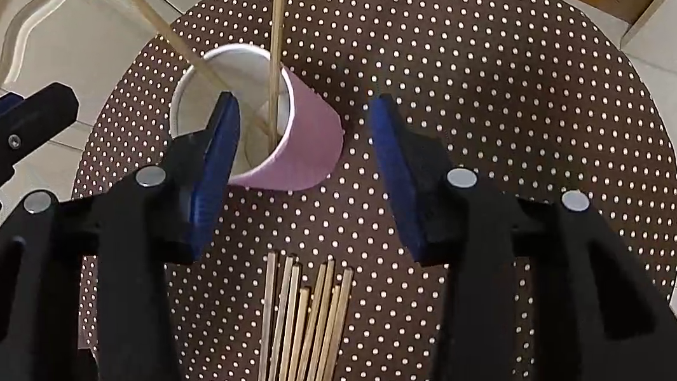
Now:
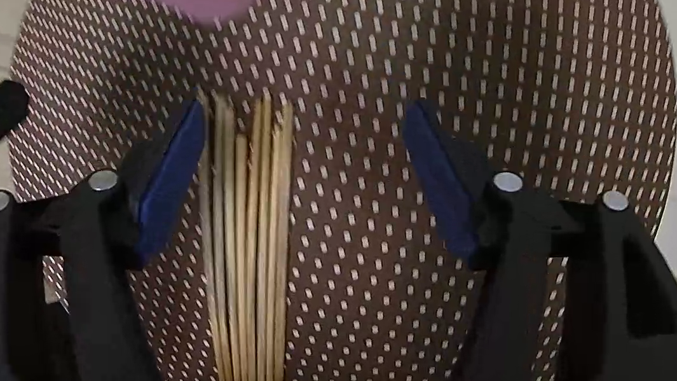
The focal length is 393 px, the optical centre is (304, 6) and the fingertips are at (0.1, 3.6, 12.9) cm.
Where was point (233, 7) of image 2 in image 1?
[306, 184]
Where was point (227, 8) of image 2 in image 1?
[300, 185]
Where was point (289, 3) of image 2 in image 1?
[356, 181]
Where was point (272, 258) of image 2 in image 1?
[319, 379]
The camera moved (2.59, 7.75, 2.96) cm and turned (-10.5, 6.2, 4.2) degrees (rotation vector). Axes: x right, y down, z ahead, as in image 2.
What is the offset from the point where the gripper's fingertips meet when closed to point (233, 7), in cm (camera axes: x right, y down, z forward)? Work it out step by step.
Same point in image 1: (306, 184)
Lens distortion: too large to triangulate
Estimated depth ~ 24.9 cm
Right of the camera = (x - centre x) * depth / focal length = (233 - 304) * 24.9 / 393 = -4.5 cm
Down from the camera = (y - centre y) * depth / focal length = (7 - 6) * 24.9 / 393 = 0.1 cm
Offset = (right, down, depth) - fingertips = (-4.5, 0.1, 24.9) - (0.1, 3.6, 12.9) = (-4.6, -3.5, 12.0) cm
Would the fingertips close on that exact spot? no
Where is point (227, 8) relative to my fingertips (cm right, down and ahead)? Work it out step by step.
Same point in image 1: (300, 185)
Lens distortion: too large to triangulate
Estimated depth ~ 24.7 cm
Right of the camera = (x - centre x) * depth / focal length = (227 - 304) * 24.7 / 393 = -4.8 cm
Down from the camera = (y - centre y) * depth / focal length = (8 - 6) * 24.7 / 393 = 0.1 cm
Offset = (right, down, depth) - fingertips = (-4.8, 0.1, 24.7) - (0.1, 3.6, 12.9) = (-4.9, -3.5, 11.8) cm
Would the fingertips close on that exact spot? no
